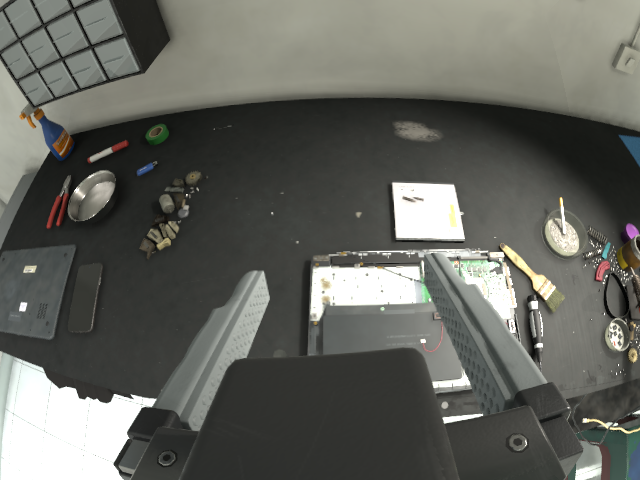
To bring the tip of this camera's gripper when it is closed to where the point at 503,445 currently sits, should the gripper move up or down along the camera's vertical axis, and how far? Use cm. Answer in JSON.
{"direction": "down", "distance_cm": 1.8}

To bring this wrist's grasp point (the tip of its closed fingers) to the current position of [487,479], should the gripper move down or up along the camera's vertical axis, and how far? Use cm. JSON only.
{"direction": "down", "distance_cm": 2.1}

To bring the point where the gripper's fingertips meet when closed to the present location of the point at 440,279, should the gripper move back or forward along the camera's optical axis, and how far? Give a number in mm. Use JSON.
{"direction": "back", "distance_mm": 35}

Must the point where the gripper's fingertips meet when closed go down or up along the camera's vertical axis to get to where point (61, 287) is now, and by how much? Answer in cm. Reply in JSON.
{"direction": "down", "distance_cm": 8.5}

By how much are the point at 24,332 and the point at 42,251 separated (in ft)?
0.69

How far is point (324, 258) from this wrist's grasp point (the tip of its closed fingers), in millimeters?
392

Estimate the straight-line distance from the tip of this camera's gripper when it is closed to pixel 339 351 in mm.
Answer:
344

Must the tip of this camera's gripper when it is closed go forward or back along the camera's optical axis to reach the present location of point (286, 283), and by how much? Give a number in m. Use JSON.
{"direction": "forward", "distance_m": 0.389}

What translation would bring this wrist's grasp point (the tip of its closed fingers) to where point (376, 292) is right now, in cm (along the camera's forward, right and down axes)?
(36.0, 7.9, 6.6)

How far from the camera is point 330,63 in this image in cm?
73.4

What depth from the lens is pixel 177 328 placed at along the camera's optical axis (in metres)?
0.53

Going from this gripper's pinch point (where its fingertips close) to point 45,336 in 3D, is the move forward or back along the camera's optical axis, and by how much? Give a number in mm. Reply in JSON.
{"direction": "forward", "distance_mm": 348}

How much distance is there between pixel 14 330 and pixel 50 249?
0.22 m

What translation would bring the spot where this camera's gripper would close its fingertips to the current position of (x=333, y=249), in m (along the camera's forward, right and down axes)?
(0.416, 0.011, -0.002)

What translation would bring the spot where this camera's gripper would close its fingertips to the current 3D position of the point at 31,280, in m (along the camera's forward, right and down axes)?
(0.420, -0.711, 0.079)

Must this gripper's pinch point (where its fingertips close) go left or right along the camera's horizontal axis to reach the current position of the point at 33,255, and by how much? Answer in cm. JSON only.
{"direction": "left", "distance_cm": 74.1}

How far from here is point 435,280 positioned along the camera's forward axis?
0.450ft

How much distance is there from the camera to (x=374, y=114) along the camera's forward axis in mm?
760

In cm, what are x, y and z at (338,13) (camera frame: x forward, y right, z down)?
(61.5, 4.1, -49.9)

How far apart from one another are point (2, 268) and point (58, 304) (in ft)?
1.04
